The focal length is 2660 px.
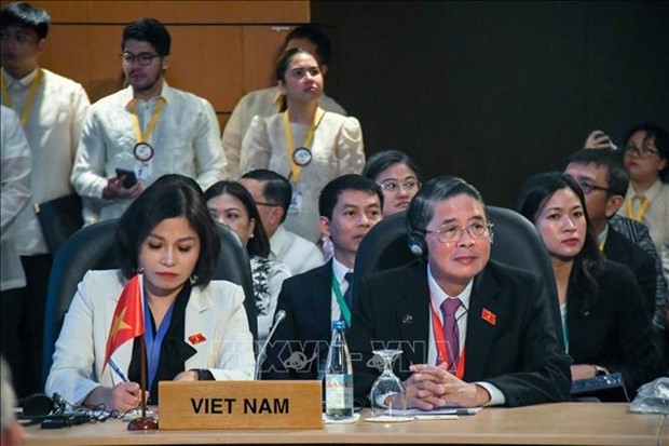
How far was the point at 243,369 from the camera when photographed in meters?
8.09

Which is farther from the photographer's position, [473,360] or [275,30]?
[275,30]

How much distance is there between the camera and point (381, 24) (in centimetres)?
1696

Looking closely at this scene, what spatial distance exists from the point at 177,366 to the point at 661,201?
6063mm

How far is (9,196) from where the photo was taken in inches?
485

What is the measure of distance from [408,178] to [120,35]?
347cm

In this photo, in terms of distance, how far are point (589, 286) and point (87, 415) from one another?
3.04 metres

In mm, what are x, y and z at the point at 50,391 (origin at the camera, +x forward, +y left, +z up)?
(7985, 852, -505)

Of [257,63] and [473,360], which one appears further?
[257,63]

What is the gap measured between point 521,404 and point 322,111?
5.77m

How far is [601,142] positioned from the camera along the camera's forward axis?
44.8ft

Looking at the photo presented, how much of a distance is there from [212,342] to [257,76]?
6829 mm

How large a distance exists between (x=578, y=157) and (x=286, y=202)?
1.37m

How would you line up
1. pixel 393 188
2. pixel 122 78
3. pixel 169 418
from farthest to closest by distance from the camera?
pixel 122 78
pixel 393 188
pixel 169 418

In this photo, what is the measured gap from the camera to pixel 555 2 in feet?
55.0

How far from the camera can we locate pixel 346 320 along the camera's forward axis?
968 cm

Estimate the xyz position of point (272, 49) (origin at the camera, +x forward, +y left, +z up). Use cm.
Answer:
(1505, 35, 98)

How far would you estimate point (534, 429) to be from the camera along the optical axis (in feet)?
22.5

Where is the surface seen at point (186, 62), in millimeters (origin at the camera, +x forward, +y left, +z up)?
(14962, 833, 903)

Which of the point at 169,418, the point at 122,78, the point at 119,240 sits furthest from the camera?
the point at 122,78

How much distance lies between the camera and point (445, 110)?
16976 millimetres

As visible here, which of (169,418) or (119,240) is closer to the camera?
(169,418)

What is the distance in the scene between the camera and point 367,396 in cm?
794
